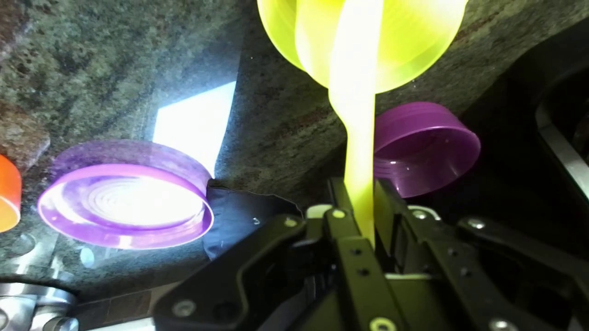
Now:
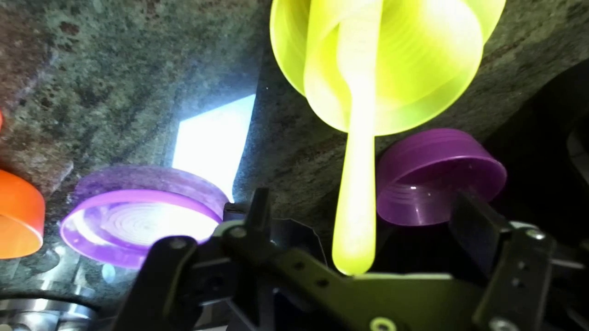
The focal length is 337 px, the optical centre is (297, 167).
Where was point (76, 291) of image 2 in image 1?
[54, 275]
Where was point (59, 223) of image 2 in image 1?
[35, 200]
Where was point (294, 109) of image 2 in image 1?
[278, 80]
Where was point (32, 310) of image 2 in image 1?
[7, 294]
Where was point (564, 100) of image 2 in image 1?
[533, 73]
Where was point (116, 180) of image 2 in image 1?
[96, 154]
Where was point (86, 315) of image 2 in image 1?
[65, 299]
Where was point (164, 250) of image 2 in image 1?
on the gripper
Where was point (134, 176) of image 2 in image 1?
[115, 150]
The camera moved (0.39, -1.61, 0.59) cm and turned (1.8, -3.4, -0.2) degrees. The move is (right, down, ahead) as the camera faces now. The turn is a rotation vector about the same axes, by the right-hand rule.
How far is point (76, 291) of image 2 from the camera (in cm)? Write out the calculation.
Same point in image 1: (54, 275)
Lens distortion: small
Without the rotation = (54, 275) rotated by (-1.8, 3.4, 0.2) degrees = (81, 281)
Parallax in y = 281 − 291 = -10 px
Pixels from centre = 281 − 167 = 114 px
Depth = (focal length × move down − pixels from centre × move ahead) ÷ parallax = (337 × (-1.61) − 114 × 0.59) ÷ (-10) = (-542.57 − 67.26) ÷ (-10) = -609.83 ÷ (-10) = 61.0 cm
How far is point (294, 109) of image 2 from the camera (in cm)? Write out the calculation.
Same point in image 1: (278, 80)
Lens distortion: small
Without the rotation = (278, 80) rotated by (-1.8, 3.4, 0.2) degrees = (298, 91)
Parallax in y = 91 − 109 = -18 px
Pixels from centre = 91 − 167 = -76 px
Depth = (focal length × move down − pixels from centre × move ahead) ÷ parallax = (337 × (-1.61) − (-76) × 0.59) ÷ (-18) = (-542.57 − (-44.84)) ÷ (-18) = -497.73 ÷ (-18) = 27.7 cm
